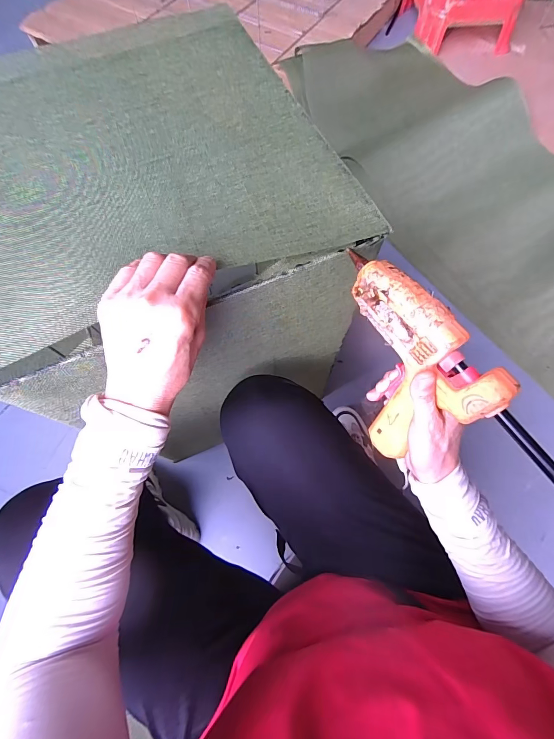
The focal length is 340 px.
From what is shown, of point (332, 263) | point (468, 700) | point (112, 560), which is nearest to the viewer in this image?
point (468, 700)

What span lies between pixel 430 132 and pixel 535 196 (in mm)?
383

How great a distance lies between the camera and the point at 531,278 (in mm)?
972

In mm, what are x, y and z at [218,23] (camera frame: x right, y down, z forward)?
(-77, -458, 454)

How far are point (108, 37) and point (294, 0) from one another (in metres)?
1.325

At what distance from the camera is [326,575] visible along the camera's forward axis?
40.4 centimetres

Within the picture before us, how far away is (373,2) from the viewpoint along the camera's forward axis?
1.326 m

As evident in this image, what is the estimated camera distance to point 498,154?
113.4 cm

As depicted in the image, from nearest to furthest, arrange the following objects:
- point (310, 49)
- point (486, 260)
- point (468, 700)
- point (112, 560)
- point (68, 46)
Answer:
point (468, 700) < point (112, 560) < point (68, 46) < point (486, 260) < point (310, 49)

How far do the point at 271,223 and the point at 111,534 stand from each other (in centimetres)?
30.8

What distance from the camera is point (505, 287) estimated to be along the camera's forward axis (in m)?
0.980

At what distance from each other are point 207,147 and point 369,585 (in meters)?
0.522

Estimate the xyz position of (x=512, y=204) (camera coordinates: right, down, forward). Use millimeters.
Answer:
(728, -509, 1062)

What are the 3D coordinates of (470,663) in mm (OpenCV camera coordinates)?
(141, 214, 250)

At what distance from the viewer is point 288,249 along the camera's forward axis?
0.313 m

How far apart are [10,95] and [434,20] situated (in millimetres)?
1591

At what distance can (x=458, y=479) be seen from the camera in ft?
1.017

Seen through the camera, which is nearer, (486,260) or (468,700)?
(468,700)

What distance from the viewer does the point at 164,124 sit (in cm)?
40.3

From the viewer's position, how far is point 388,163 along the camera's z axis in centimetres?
104.1

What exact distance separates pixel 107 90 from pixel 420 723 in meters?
0.673

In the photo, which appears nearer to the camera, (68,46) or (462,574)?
(462,574)
